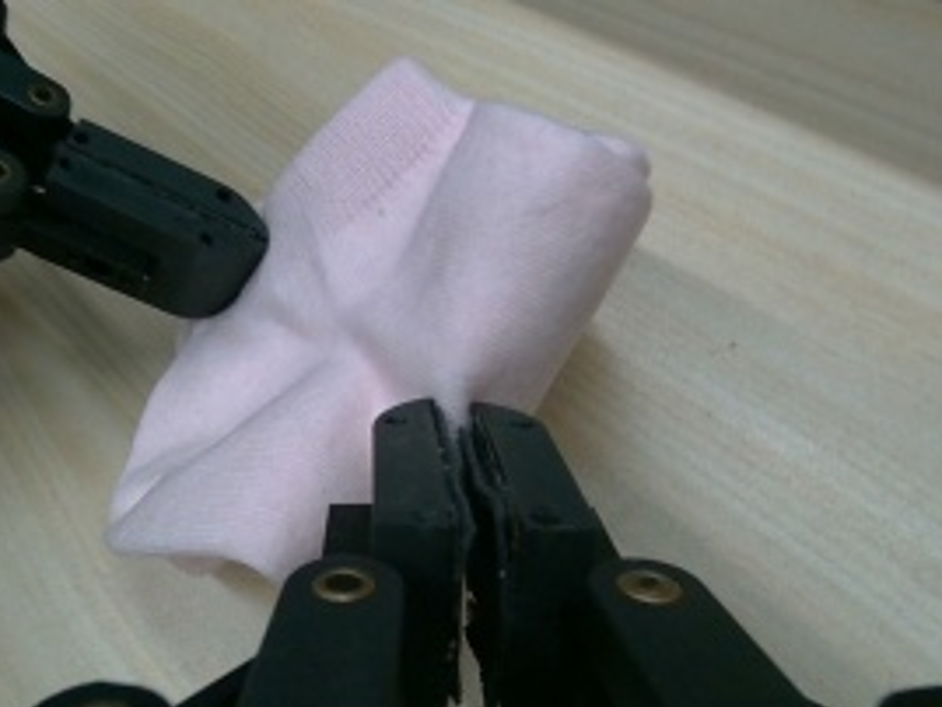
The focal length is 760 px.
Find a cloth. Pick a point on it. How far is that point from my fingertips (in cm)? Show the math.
Where the fingertips would meet: pixel (447, 463), depth ≈ 11.2 cm
Cloth: pixel (456, 211), depth ≈ 9.7 cm
Ahead = object depth − fingertip depth = 9.7 − 11.2 = -1.5 cm
Right of the fingertips ≈ 0.0 cm
Down from the fingertips ≈ -3.3 cm
Distance = √(ahead² + right² + down²) = √((-1.5)² + 0.0² + (-3.3)²) = 3.6 cm
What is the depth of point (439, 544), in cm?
7.2
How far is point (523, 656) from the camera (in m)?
0.072
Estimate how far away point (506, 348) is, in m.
0.094
